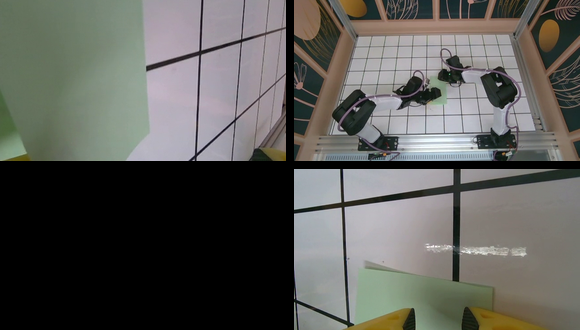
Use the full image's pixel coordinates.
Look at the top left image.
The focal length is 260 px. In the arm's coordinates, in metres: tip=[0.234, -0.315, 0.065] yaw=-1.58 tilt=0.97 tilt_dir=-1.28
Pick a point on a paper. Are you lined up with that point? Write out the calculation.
Paper: pixel (47, 38)
Going straight down, the gripper lands at: (68, 122)
Error right in the image: about -0.007 m
Error up in the image: about 0.042 m
Image right, in the arm's axes = (cos(yaw), sin(yaw)) = (cos(-1.58), sin(-1.58)) = (-0.009, -1.000)
Image up, in the arm's axes = (-sin(yaw), cos(yaw)) = (1.000, -0.009)
Move = error right * image right + error up * image up = -0.007 * (-0.009, -1.000) + 0.042 * (1.000, -0.009) = (0.042, 0.007) m
Target = tip + move = (0.234, -0.315) + (0.042, 0.007) = (0.276, -0.308) m
Length of the move = sqrt(0.042^2 + 0.007^2) = 0.043 m
Lined up (within 0.02 m)? 0.043 >= 0.02, so no
